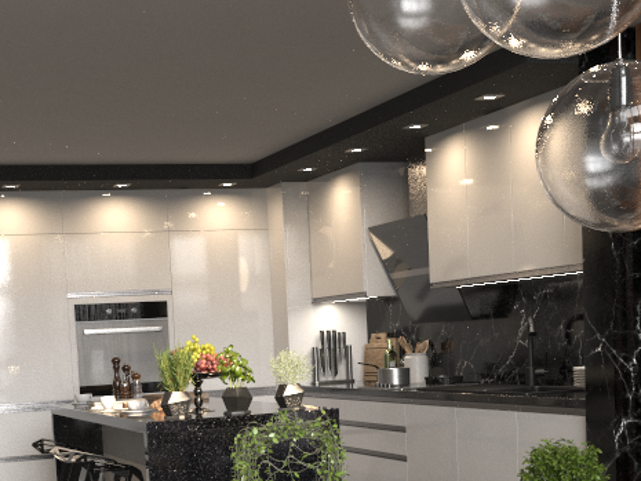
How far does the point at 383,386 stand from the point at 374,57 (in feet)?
7.98

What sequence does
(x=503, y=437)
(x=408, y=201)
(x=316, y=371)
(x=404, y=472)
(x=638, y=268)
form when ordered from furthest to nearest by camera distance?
(x=316, y=371) → (x=408, y=201) → (x=404, y=472) → (x=503, y=437) → (x=638, y=268)

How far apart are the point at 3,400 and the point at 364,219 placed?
266cm

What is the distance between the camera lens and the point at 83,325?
8.15 meters

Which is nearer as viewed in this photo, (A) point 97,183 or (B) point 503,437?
(B) point 503,437

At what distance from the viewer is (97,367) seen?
8.16 meters

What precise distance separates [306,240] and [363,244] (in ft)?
2.85

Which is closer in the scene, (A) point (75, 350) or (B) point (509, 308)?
(B) point (509, 308)

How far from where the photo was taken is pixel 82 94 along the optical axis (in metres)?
5.72

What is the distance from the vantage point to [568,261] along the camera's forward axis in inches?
225

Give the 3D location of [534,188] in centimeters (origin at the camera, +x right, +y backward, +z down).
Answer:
(101, -599, -23)

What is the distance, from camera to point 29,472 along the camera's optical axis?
7.91m

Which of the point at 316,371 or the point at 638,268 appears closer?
the point at 638,268

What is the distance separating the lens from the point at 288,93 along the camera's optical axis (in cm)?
603

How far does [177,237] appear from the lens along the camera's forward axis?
8481mm

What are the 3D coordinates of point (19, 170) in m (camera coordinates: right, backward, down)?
(-1.88, -7.65, -0.44)

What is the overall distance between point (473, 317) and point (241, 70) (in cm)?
246

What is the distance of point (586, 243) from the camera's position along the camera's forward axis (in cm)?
525

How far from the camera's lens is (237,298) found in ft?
28.3

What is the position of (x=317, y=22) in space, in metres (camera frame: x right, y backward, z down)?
(-0.02, -4.77, -0.80)

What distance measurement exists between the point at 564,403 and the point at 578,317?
104cm

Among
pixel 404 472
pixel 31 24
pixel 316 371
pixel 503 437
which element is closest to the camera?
pixel 31 24

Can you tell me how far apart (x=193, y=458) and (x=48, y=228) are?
134 inches
